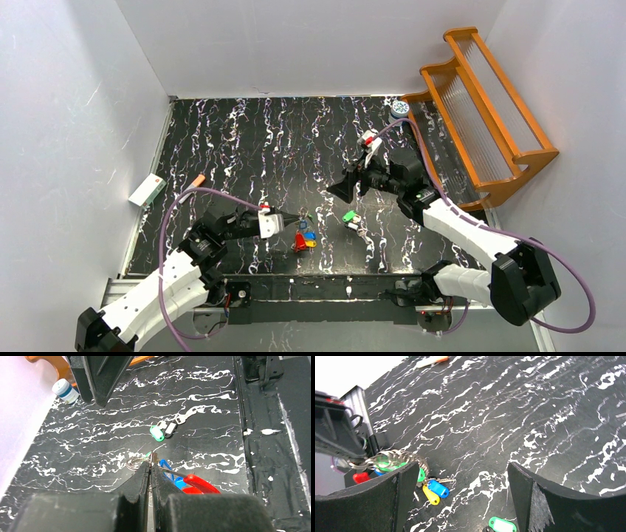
Could you estimate how far the black marbled table at column 205, row 389 is from the camera? [m] -> 0.393 m, roughly.
Distance of point column 68, row 397 from the lens? [m] -> I'd estimate 0.597 m.
Could you figure out which of point column 51, row 381 and point column 45, row 452 is farther away? -> point column 51, row 381
Give an estimate of the distance between point column 51, row 381 and the black marbled table at column 205, row 389. [m] -> Roughly 0.671 m.
If I'm looking through this camera, how far away is point column 48, row 392? [m] -> Maybe 0.681 m.
What depth does the camera see point column 162, row 479 at? [m] -> The depth is 0.095 m.
Not the pixel distance, the real one: how far is point column 68, row 397 from point column 215, row 475? [m] -> Somewhere around 0.582 m.
